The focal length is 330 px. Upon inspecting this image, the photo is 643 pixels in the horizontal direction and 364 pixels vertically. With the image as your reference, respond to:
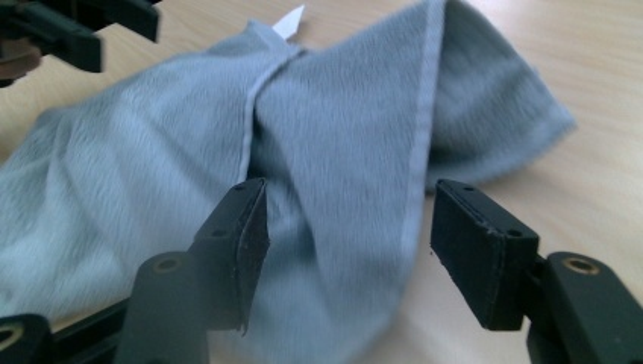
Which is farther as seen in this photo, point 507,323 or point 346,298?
point 346,298

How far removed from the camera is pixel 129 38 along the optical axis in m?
0.41

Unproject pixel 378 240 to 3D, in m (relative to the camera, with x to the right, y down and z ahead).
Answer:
(0.027, 0.027, 0.154)

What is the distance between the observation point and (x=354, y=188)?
0.16 meters

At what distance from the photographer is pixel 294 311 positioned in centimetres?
16.5

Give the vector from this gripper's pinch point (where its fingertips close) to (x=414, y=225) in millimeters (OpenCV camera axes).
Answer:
(34, 13, 39)

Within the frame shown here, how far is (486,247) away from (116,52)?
0.46 m

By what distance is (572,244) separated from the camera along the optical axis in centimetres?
16.2

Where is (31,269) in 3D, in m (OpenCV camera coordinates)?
(-0.174, 0.053, 0.196)

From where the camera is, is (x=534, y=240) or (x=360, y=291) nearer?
(x=534, y=240)

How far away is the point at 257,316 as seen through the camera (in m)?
0.17

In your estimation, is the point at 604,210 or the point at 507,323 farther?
the point at 604,210

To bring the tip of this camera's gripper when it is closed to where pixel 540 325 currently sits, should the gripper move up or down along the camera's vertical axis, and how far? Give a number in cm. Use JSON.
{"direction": "down", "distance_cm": 2.2}

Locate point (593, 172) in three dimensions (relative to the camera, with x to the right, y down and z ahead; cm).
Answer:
(15.4, -0.5, 18.5)

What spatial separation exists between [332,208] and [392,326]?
0.06 m

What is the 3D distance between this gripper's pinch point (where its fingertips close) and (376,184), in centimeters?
5.2

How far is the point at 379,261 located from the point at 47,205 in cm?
22.2

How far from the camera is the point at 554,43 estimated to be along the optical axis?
0.26 m

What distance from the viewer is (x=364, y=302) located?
0.16 m

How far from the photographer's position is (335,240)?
15.8 cm

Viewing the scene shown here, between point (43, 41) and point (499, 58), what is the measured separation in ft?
0.82

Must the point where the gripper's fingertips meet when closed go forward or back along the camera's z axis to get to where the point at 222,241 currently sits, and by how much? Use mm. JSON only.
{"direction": "back", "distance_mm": 43}

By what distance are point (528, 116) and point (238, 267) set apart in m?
0.18

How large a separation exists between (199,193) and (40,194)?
0.449 feet

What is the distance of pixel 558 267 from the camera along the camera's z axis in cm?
6.3
